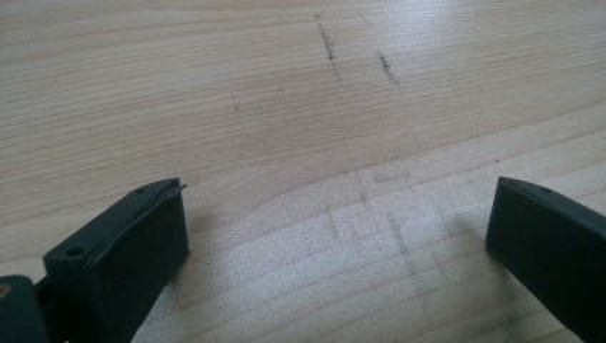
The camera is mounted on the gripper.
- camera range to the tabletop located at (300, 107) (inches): 4.8
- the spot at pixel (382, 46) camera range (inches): 5.4
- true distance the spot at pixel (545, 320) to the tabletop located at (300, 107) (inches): 4.1
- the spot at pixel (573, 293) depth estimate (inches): 2.4
